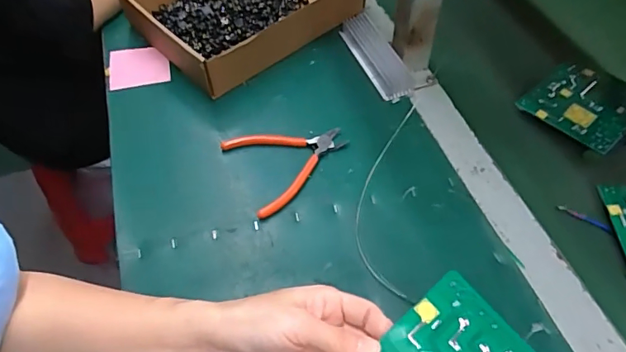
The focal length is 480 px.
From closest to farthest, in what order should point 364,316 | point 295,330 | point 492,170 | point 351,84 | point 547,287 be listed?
1. point 295,330
2. point 364,316
3. point 547,287
4. point 492,170
5. point 351,84

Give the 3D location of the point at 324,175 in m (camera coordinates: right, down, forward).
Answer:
(0.012, -0.001, 0.573)

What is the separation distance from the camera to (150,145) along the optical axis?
610 mm

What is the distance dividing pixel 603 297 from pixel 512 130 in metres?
0.212

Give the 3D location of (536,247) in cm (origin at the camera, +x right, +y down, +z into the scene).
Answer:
(23.1, 7.3, 51.5)

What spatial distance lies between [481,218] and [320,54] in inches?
12.79

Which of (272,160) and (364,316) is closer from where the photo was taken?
(364,316)

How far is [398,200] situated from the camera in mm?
554

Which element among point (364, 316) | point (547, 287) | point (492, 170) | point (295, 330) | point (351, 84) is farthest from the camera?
point (351, 84)

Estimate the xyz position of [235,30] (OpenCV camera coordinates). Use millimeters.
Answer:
(-113, -212, 686)

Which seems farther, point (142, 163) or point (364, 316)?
point (142, 163)

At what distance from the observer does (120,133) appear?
2.032ft

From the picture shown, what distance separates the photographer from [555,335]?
0.460 meters

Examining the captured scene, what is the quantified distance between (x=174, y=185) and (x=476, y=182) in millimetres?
354

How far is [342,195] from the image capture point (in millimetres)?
559

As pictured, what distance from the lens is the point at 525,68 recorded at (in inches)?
25.11

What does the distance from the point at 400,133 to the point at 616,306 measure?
0.289 meters

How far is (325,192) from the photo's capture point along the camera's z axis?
56.0cm

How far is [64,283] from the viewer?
1.112 ft

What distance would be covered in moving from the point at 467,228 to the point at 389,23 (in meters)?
0.356

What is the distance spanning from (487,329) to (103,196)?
1.578 m

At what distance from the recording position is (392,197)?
55.5 centimetres
